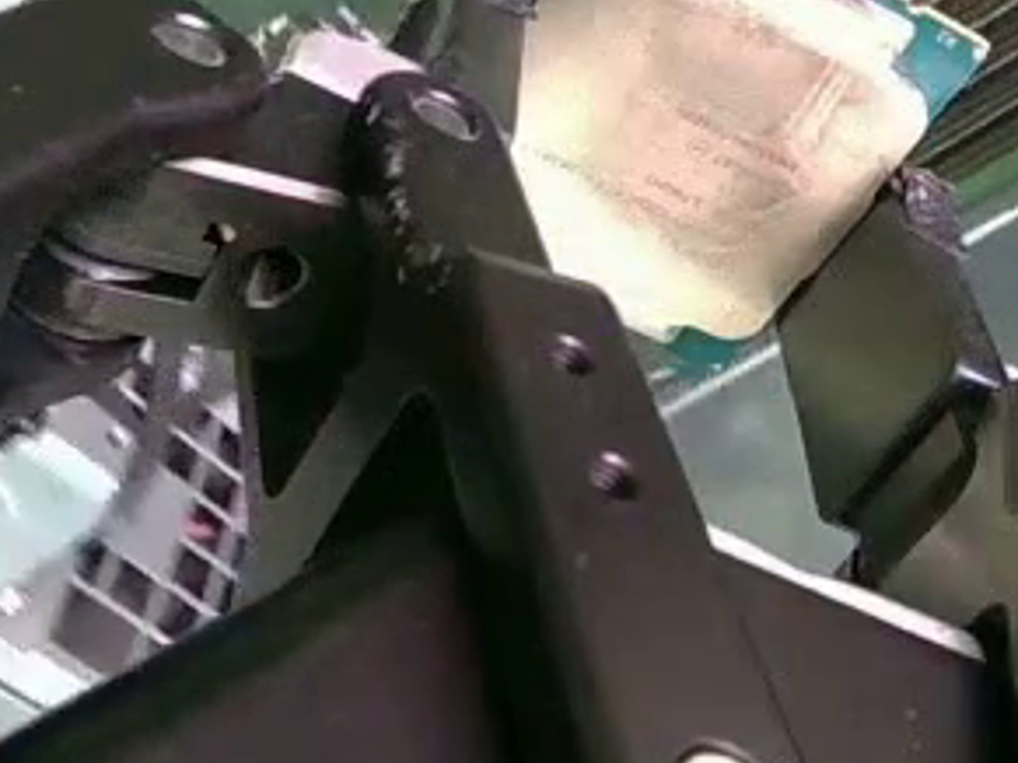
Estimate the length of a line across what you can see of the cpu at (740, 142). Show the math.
True span ~ 4.2 cm
Edges: (526, 14), (859, 213)
Span in the image = sqrt((859 - 526)**2 + (213 - 14)**2) = 388 px
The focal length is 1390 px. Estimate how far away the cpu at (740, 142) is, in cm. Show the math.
Depth = focal length * true span / span in the image = 1390 * 4.2 / 388 = 15.0 cm
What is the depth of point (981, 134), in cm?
28.7
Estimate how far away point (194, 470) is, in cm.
33.3
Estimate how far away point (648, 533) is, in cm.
7.5
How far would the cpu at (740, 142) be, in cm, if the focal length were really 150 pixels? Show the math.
Depth = focal length * true span / span in the image = 150 * 4.2 / 388 = 1.6 cm
